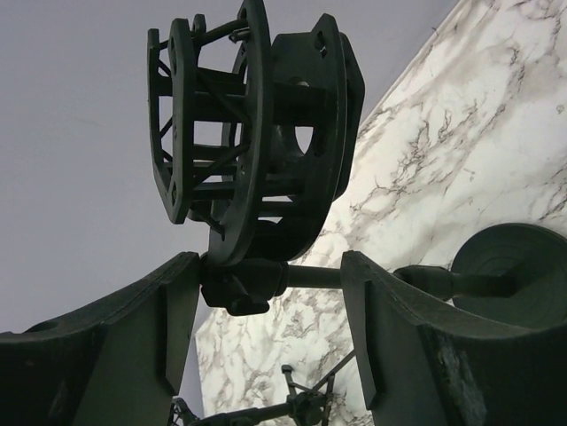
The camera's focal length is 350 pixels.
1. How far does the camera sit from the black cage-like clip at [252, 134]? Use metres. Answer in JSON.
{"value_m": 0.09}
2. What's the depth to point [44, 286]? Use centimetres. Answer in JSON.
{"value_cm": 60}
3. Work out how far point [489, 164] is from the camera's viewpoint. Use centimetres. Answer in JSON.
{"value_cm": 33}
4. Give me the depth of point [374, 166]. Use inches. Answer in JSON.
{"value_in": 18}
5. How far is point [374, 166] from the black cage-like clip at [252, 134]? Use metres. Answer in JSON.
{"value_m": 0.39}
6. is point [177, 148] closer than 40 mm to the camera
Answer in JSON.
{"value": false}
